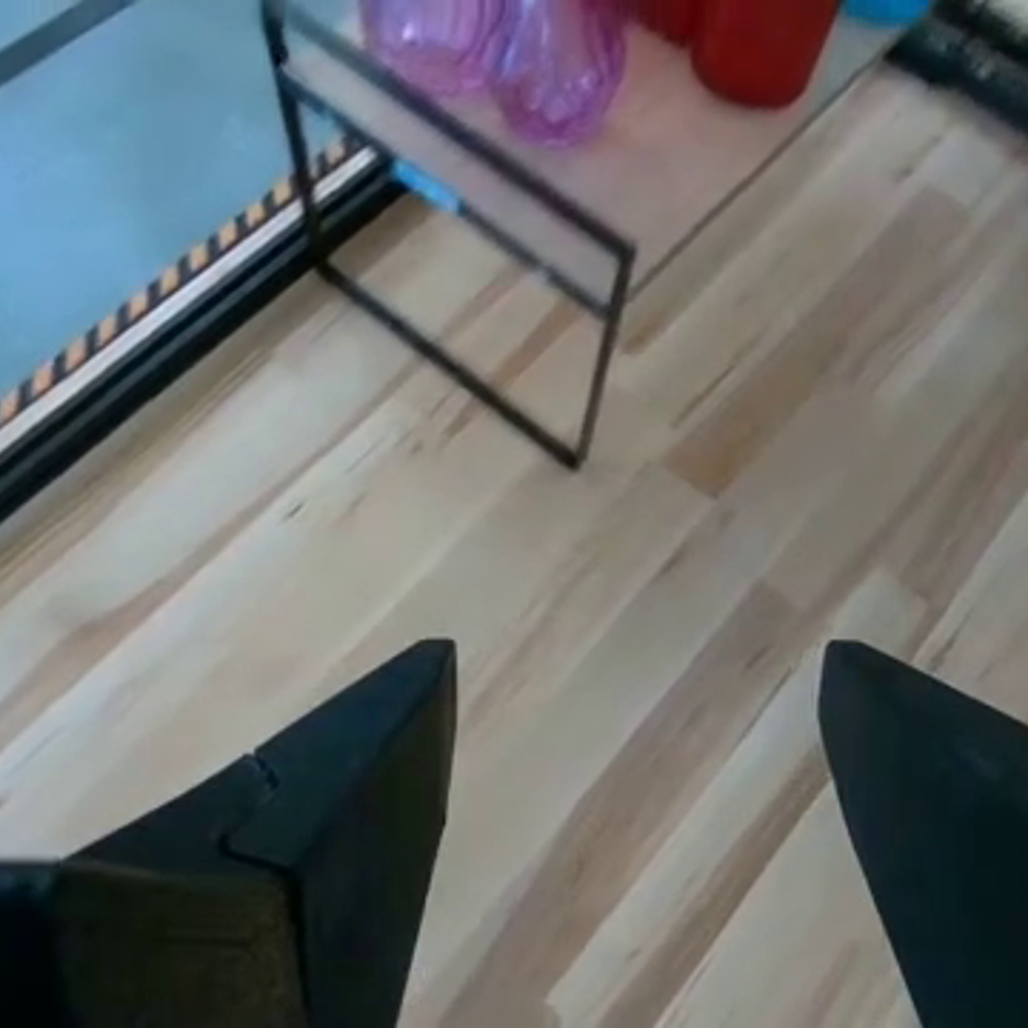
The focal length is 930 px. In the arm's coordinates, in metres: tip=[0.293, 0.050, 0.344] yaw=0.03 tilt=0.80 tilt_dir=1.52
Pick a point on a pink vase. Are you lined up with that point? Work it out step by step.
Pink vase: pixel (558, 72)
Where the gripper would land if it went straight down: (536, 895)
Error right in the image ≈ -0.002 m
Error up in the image ≈ 0.304 m
Image right, in the arm's axes = (cos(yaw), sin(yaw)) = (cos(0.03), sin(0.03)) = (1.000, 0.030)
Image up, in the arm's axes = (-sin(yaw), cos(yaw)) = (-0.030, 1.000)
Move = error right × image right + error up × image up = -0.002 × (1.000, 0.030) + 0.304 × (-0.030, 1.000) = (-0.011, 0.304) m
New position = tip + move = (0.293, 0.050) + (-0.011, 0.304) = (0.282, 0.354) m
Distance to move = √((-0.011)² + 0.304²) = 0.304 m
Lined up (within 0.02 m)? 0.304 ≥ 0.02, so no
